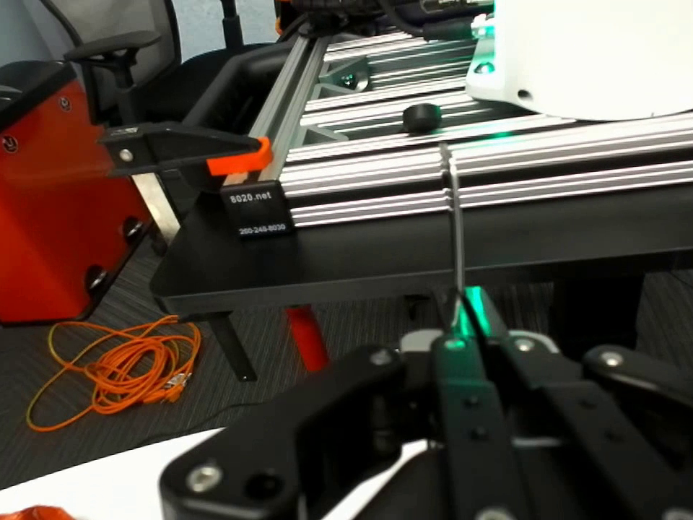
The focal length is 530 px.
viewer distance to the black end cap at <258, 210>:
12.9 inches
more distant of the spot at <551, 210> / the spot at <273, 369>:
The spot at <273, 369>
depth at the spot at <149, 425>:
53.8 inches
